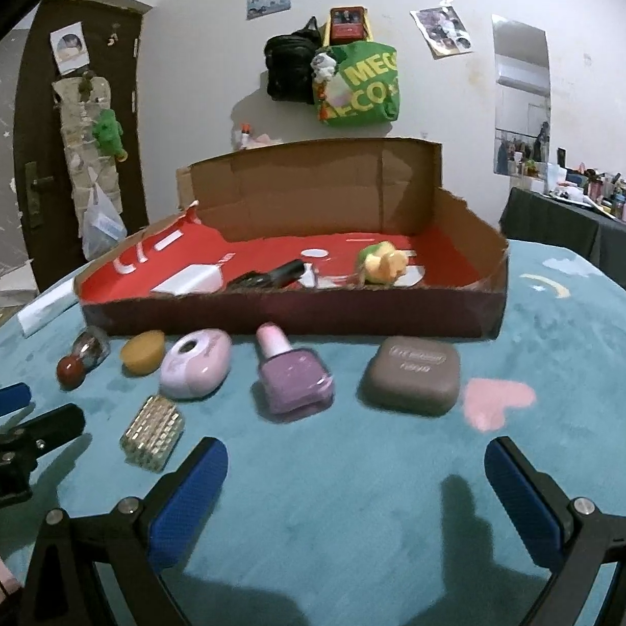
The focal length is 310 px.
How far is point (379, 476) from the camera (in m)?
0.127
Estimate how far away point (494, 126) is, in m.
1.027
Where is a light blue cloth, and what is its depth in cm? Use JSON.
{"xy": [358, 531], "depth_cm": 10.6}
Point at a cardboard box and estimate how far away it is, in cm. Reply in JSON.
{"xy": [338, 185], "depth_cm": 38.0}
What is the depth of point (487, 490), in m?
0.116
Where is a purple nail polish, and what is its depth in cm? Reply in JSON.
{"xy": [298, 386], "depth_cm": 15.2}
